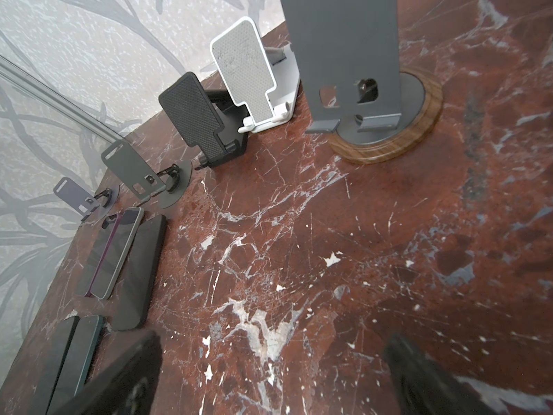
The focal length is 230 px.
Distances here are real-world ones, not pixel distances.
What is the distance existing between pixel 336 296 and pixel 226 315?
10.6cm

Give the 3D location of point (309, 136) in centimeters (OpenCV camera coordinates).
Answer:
(3.5, -7.2, 25.3)

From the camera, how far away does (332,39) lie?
0.15 metres

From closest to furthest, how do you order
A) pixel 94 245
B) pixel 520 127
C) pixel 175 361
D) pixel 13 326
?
pixel 520 127 → pixel 175 361 → pixel 94 245 → pixel 13 326

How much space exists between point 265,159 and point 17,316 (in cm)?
73.6

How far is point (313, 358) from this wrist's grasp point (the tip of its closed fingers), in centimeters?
8.6

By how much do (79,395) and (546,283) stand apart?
195mm

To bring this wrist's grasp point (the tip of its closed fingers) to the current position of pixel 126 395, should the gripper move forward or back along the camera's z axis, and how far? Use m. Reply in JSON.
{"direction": "back", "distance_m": 0.023}

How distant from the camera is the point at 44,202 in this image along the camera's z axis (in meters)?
0.62

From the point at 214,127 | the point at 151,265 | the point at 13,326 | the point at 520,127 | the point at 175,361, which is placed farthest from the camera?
the point at 13,326

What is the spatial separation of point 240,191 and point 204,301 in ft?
0.40

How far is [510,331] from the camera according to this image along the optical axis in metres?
0.12

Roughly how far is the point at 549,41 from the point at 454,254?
0.495 feet

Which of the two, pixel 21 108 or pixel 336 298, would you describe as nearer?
pixel 336 298

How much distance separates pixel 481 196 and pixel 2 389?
2.711 feet

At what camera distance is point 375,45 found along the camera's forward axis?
0.461 feet

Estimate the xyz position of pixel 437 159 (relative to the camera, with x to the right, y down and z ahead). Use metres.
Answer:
(0.114, -0.032, 0.169)

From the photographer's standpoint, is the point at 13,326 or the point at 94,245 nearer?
the point at 94,245

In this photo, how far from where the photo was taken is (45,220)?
2.012 ft

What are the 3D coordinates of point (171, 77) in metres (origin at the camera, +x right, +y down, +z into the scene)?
(-0.259, -0.299, 0.571)

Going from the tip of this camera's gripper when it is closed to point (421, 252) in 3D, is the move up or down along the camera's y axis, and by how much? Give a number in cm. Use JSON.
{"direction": "up", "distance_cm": 2.4}

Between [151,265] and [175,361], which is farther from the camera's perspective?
[151,265]

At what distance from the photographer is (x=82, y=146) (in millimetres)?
708

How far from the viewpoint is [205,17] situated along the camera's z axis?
45.3 centimetres

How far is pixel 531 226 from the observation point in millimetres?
129

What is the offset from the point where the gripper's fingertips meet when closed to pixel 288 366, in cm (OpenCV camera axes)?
(1.2, 5.6, 7.3)

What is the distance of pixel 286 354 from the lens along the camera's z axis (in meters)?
0.17
